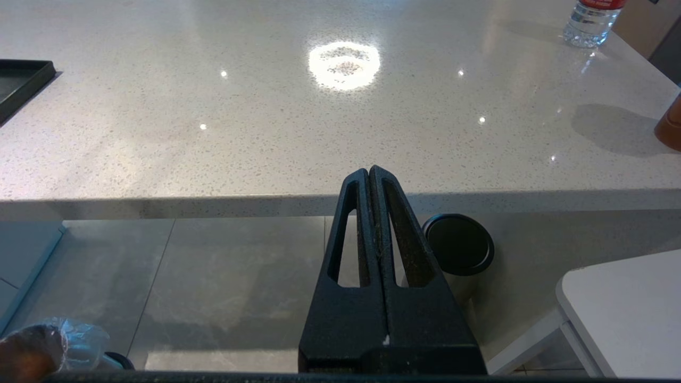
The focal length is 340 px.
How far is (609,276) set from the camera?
405mm

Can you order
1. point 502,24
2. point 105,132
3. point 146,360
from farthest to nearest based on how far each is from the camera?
point 146,360 → point 502,24 → point 105,132

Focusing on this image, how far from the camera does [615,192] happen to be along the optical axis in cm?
36.1

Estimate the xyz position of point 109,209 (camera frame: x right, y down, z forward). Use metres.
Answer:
(-0.247, 0.016, 0.360)

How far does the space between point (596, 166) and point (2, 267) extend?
143.1 centimetres

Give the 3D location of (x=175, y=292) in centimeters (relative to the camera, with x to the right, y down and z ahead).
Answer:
(-55.0, 32.5, 112.4)

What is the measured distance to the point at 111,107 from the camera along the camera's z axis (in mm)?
452

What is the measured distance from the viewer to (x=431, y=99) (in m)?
0.46

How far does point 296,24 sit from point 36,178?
0.45 m

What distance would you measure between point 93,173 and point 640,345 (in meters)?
0.62

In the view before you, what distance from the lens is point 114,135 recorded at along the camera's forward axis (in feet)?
1.36

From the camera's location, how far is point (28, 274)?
1.07 meters

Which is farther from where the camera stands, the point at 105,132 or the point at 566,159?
the point at 105,132

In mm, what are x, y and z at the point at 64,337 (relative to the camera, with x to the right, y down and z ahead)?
(-628, 325, 765)

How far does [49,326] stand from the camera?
77.4cm

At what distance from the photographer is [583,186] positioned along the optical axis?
1.183ft

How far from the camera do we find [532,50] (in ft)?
1.81

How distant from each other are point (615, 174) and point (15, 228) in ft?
4.71

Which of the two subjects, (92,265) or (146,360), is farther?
(92,265)

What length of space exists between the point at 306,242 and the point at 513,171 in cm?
94.7

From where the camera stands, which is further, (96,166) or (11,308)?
(11,308)

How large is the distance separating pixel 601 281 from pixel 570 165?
0.15m

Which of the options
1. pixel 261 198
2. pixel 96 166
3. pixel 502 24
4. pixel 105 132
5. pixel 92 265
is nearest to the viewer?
pixel 261 198
